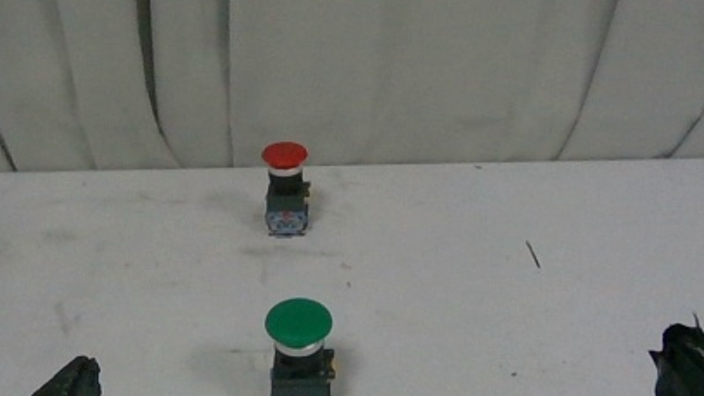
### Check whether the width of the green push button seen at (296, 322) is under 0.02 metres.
no

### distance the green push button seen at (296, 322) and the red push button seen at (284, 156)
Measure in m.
around 0.213 metres

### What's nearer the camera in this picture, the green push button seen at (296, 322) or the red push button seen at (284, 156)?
the green push button

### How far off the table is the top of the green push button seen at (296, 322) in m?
around 0.078 metres

